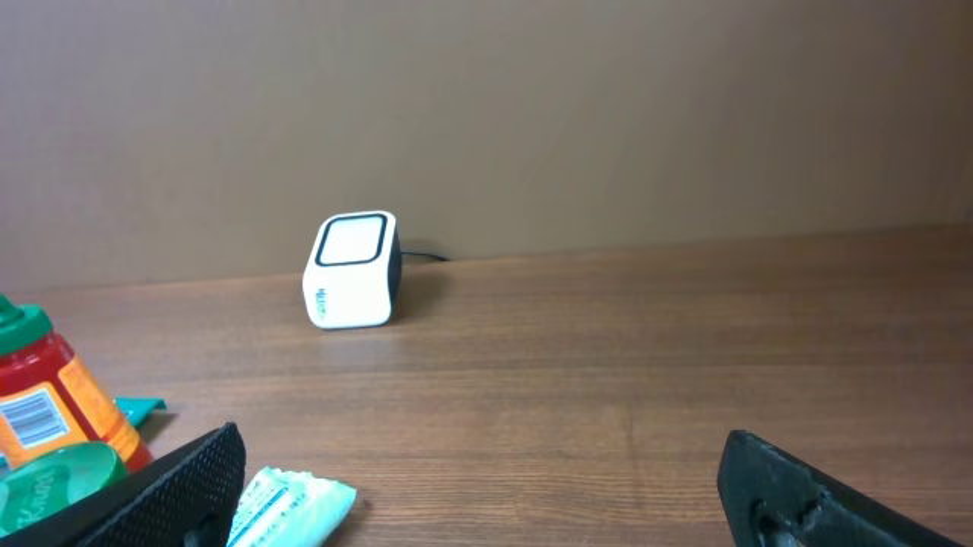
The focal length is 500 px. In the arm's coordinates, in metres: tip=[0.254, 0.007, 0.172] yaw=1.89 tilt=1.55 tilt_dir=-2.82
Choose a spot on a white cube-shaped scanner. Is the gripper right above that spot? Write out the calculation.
White cube-shaped scanner: pixel (351, 271)
Where the gripper would land: below the picture
Offset right in the picture ≈ -0.146 m
Offset up in the picture ≈ 0.379 m
Picture right, in the arm's axes = (cos(yaw), sin(yaw)) = (cos(1.89), sin(1.89)) = (-0.314, 0.949)
Picture up, in the arm's axes = (-sin(yaw), cos(yaw)) = (-0.949, -0.314)
Move = offset right · picture right + offset up · picture up = -0.146 · (-0.314, 0.949) + 0.379 · (-0.949, -0.314) = (-0.314, -0.258) m
New position = tip + move = (0.254, 0.007) + (-0.314, -0.258) = (-0.060, -0.251) m
Length of the move = √((-0.314)² + (-0.258)²) = 0.406 m
Lined up (within 0.02 m)? 0.406 ≥ 0.02, so no
